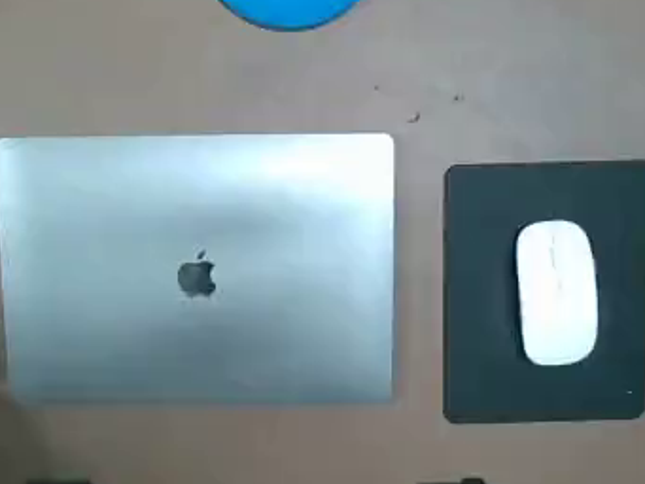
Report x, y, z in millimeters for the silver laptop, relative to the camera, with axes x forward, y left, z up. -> (568, 95, -2)
